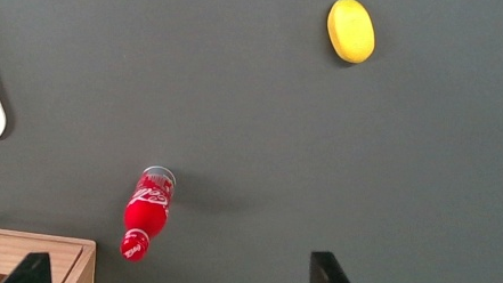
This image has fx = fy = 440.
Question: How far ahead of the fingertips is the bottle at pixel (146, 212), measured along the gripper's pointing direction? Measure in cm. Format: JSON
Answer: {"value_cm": 35.2}

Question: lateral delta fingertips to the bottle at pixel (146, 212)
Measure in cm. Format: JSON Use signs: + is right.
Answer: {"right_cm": -5.9}

